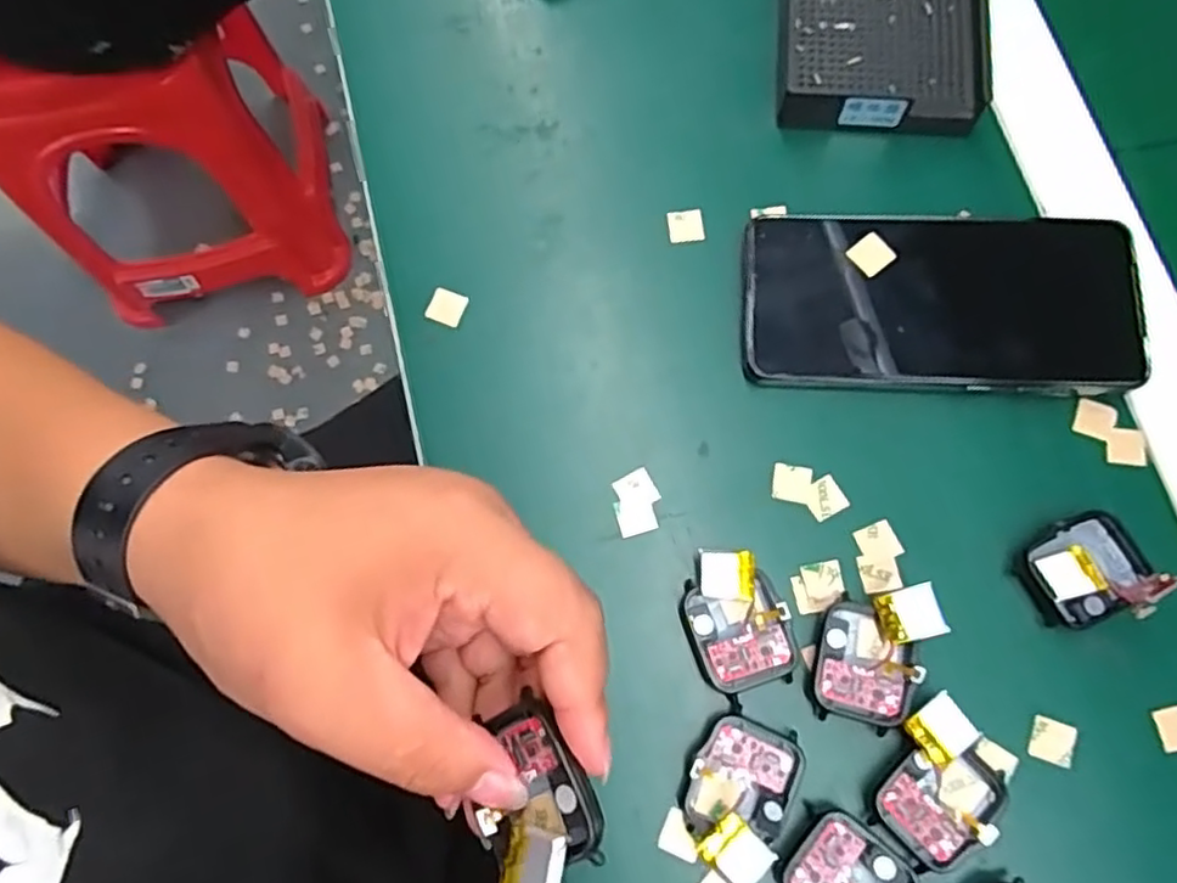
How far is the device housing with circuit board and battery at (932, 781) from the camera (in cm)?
28.9
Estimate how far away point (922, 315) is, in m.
0.329
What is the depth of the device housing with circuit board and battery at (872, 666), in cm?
29.9
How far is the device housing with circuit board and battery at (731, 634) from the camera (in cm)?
30.7
